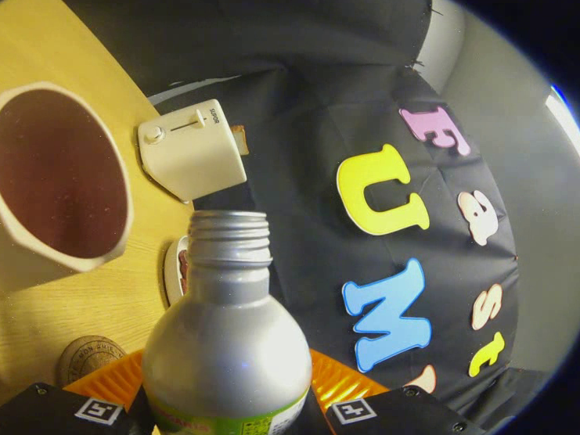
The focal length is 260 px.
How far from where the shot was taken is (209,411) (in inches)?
2.18

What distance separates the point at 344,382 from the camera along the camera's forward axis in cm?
8.8

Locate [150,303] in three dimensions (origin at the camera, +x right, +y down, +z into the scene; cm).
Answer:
(-13.7, 10.0, 21.6)

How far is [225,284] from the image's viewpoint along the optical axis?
74 millimetres

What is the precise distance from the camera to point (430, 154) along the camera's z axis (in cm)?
85.5

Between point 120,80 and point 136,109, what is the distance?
89mm

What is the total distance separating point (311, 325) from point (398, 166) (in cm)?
62.6

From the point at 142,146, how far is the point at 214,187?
6.54 inches

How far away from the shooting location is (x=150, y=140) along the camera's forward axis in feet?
1.10

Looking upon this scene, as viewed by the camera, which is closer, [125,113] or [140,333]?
[140,333]

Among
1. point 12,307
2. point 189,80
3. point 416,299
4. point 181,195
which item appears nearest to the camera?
point 12,307

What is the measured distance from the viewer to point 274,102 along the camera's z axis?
0.81m

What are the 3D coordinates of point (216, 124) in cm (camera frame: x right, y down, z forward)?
(-10.2, -16.5, 35.4)

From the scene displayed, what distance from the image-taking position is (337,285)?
2.151 feet

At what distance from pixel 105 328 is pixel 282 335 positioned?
15.4 centimetres

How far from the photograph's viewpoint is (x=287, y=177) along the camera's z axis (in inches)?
28.52

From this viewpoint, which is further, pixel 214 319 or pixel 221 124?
pixel 221 124

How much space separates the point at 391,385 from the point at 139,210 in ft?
2.86

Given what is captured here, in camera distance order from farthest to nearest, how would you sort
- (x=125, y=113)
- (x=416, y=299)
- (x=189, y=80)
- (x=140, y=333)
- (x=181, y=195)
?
(x=189, y=80)
(x=416, y=299)
(x=181, y=195)
(x=125, y=113)
(x=140, y=333)

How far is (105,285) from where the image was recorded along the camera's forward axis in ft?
0.53

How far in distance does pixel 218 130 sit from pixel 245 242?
329mm

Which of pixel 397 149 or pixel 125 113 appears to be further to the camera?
pixel 397 149

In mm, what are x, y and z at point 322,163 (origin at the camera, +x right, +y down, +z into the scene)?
(101, -182, 752)
